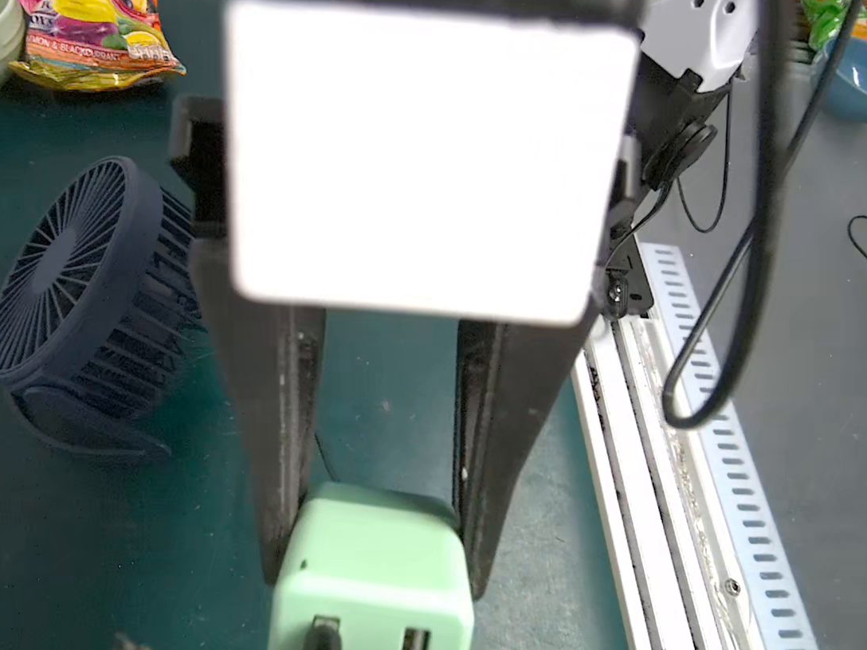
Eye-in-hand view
(1) Counting pixel columns from the left edge, does the dark blue fan come after the middle column? Return JSON.
Solution: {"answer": "no"}
(2) Drawing a vertical line through the dark blue fan, how many of the plug and the dark blue fan lie strictly to its left in the picture: one or none? Return JSON.
Solution: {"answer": "none"}
(3) If both were identical tools, which would look smaller to this wrist camera, the dark blue fan or the plug? Return JSON.
Solution: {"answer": "the dark blue fan"}
(4) Suppose a person claims the dark blue fan is farther from the lens than the plug. Is that person wrong or right? Return JSON.
Solution: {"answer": "right"}
